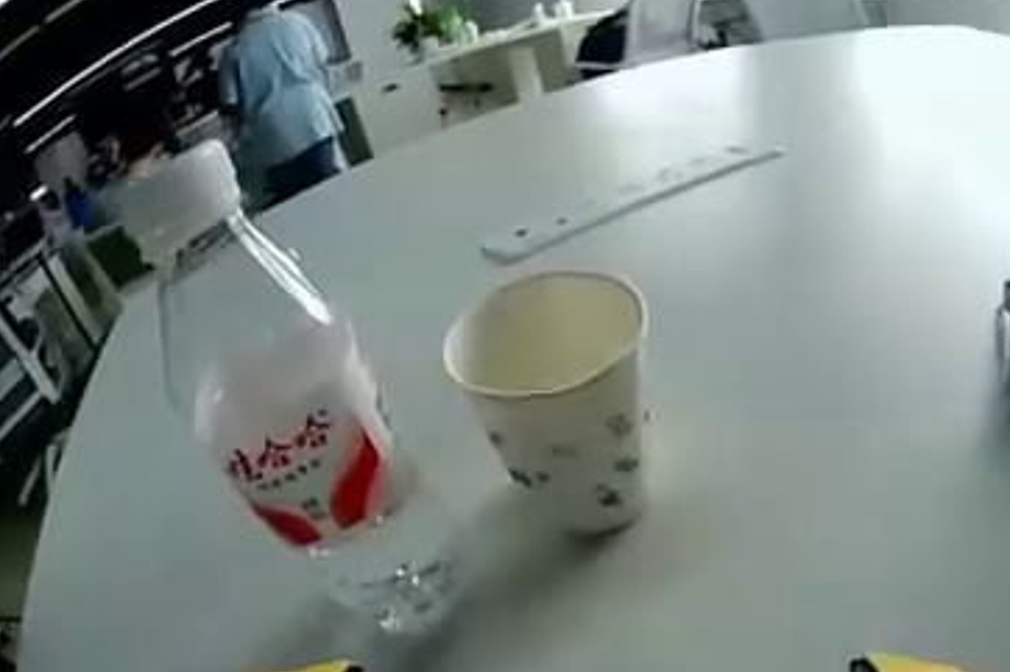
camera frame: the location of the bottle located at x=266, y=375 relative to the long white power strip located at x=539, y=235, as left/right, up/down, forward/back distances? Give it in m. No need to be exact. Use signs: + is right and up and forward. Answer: -0.04, -0.13, -0.31
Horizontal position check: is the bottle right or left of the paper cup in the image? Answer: left
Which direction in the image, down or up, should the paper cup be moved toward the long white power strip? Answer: up
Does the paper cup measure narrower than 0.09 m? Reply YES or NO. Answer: YES
